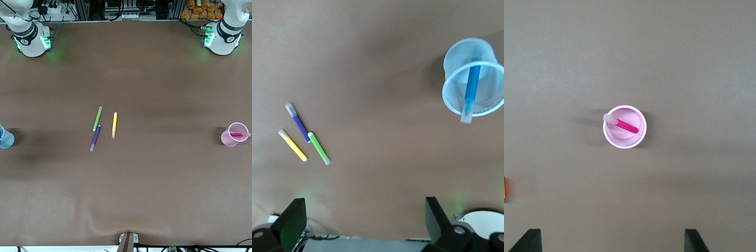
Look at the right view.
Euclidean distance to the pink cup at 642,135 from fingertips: 38 cm
